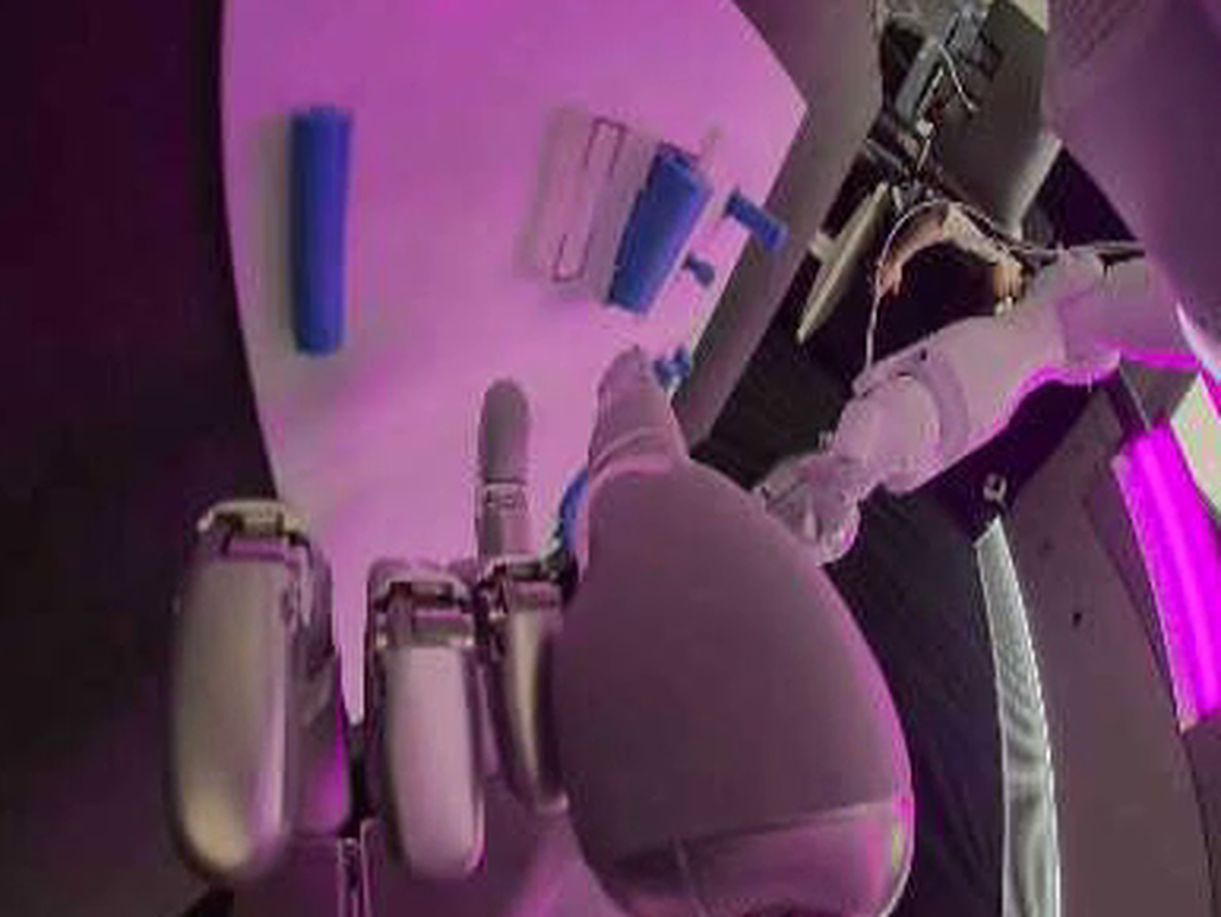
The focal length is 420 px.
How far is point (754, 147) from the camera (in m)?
0.234
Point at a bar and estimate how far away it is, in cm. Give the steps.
Position in the image: (317, 226)
Endpoints: (321, 109), (321, 352)
Size in the image = 352 - 109 = 243 px
Real size ~ 4.8 cm
Depth = focal length * real size / size in the image = 420 * 4.8 / 243 = 8.3 cm
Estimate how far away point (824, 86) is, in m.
0.260
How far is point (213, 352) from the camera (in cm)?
8.5
